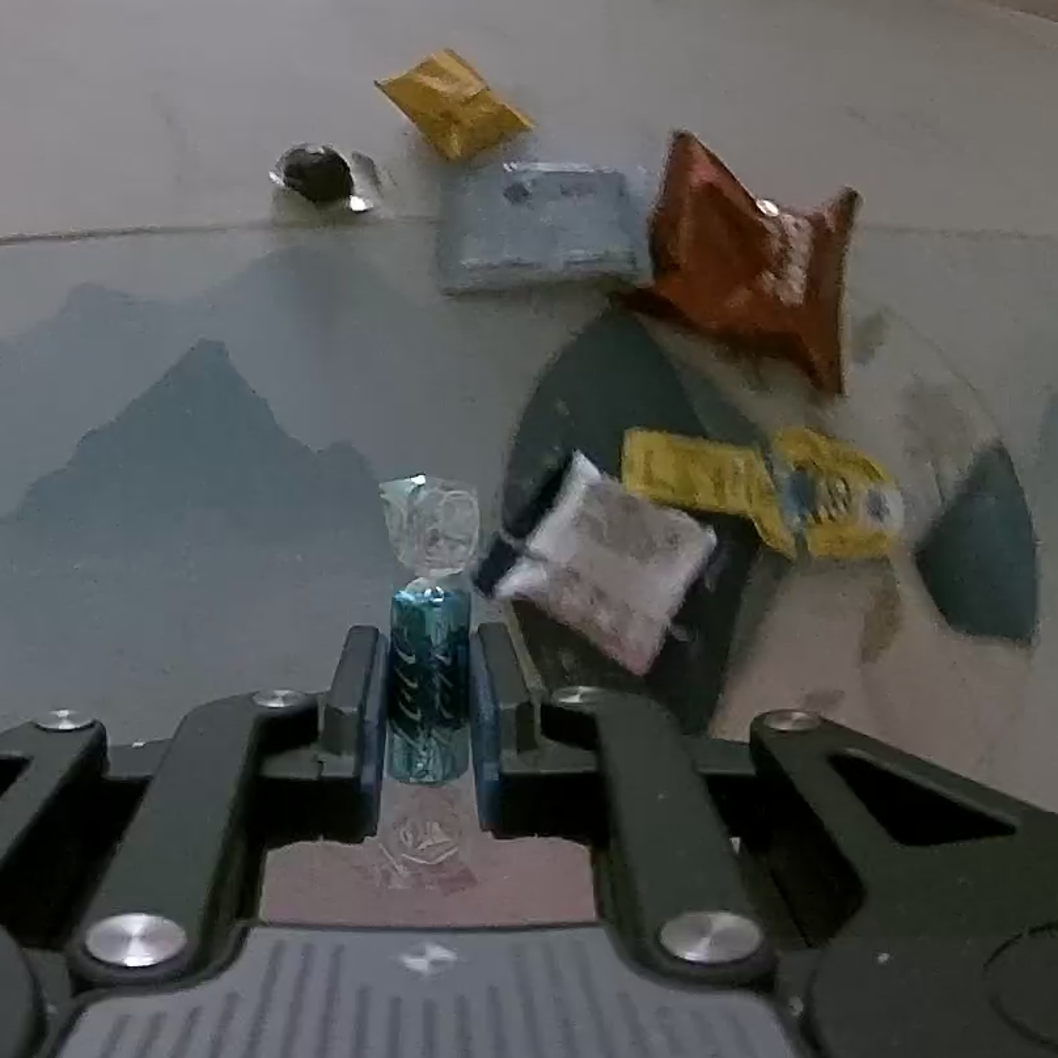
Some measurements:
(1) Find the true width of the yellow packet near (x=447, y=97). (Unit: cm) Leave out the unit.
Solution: 4.9
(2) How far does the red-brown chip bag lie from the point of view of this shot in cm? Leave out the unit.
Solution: 36.9
